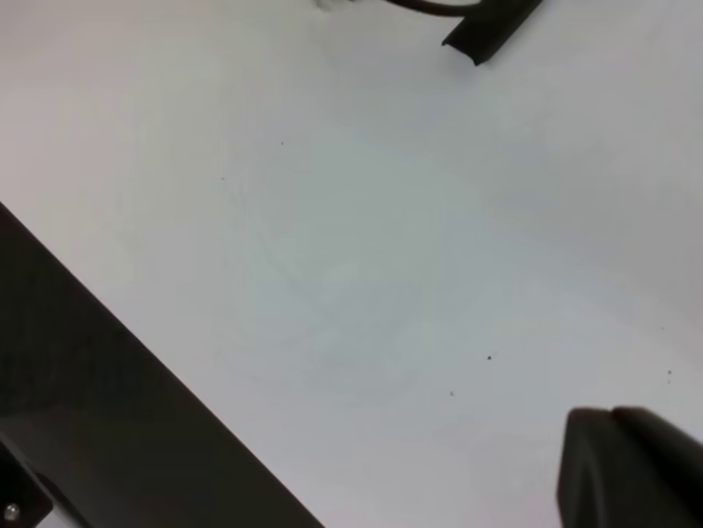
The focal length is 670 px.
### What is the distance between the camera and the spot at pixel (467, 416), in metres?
About 0.304 metres

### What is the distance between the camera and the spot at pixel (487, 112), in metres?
About 0.346 metres

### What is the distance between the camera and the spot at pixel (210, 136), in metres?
About 0.359 metres

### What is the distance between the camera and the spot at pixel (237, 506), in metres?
About 0.303 metres

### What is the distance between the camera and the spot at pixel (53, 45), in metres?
About 0.387 metres

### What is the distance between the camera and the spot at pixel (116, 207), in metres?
About 0.353 metres

